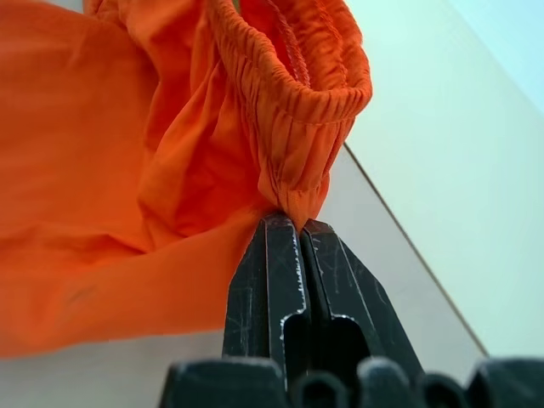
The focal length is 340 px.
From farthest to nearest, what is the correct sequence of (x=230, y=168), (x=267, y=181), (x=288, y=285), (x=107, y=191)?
(x=107, y=191), (x=230, y=168), (x=267, y=181), (x=288, y=285)

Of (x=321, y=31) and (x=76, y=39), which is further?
(x=76, y=39)

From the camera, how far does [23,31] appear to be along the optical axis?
0.214 metres

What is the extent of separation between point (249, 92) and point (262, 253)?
0.042 meters

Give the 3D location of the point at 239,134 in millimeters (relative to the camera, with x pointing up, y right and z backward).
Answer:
(22, -9, -111)

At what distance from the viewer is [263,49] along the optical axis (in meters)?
0.079

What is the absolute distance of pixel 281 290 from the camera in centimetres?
6.1

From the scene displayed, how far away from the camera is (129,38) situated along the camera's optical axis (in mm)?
229

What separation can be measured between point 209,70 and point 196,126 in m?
0.020

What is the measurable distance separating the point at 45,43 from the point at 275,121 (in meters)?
0.215

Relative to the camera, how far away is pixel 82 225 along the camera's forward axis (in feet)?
0.586

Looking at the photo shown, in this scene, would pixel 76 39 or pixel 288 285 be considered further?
pixel 76 39

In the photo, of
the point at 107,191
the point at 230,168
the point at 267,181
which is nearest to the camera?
the point at 267,181

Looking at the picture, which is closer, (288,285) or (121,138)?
(288,285)

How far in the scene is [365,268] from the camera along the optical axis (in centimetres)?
6.8

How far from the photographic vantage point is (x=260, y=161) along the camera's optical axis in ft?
0.298

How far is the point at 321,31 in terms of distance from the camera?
95mm

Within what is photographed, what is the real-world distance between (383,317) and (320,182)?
41mm

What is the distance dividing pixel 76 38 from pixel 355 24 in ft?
0.674

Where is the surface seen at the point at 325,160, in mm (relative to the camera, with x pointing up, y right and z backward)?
(10, 15, -83)

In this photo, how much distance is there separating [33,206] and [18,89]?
0.081 meters

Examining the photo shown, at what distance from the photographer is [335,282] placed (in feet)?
0.211

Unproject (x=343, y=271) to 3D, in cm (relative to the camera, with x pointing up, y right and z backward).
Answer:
(-1.4, 1.6, -6.7)
